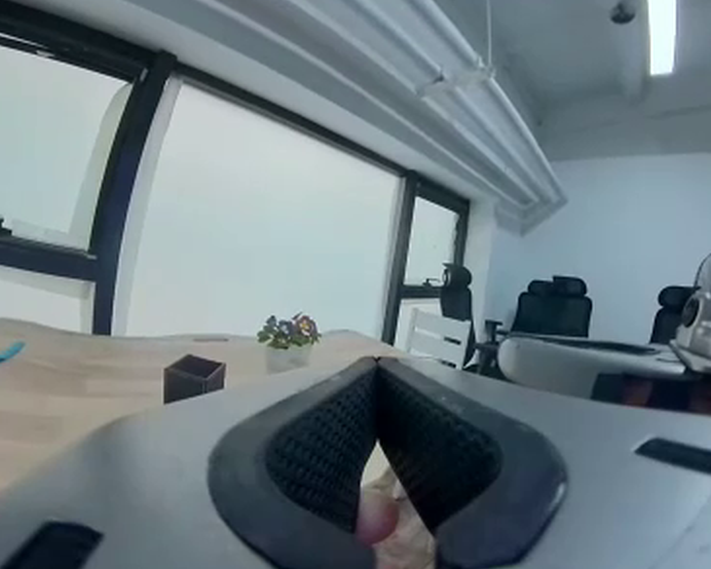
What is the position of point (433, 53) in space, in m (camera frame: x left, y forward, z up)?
(-0.329, 0.964, 0.962)

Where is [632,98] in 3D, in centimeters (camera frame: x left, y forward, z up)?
(-313.8, 205.1, 191.2)

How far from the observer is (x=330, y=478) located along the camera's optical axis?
0.087 metres

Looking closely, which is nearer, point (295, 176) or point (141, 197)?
point (141, 197)

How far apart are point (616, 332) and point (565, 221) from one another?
129.0 cm

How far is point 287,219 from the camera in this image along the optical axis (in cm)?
149.7

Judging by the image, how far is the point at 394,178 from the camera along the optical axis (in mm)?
1982

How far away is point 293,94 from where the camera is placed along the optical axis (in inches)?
43.83

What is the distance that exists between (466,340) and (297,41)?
1.632 m

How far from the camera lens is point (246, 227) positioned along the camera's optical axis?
53.70 inches

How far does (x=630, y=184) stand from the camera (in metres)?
2.221

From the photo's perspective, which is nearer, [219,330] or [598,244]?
[219,330]

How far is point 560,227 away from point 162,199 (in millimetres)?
3522

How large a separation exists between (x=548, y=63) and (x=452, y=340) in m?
2.829

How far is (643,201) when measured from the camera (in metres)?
2.143

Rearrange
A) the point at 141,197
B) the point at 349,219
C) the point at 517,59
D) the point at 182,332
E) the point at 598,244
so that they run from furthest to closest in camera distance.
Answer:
1. the point at 598,244
2. the point at 517,59
3. the point at 349,219
4. the point at 182,332
5. the point at 141,197

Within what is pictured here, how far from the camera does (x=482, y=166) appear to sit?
215.9 cm
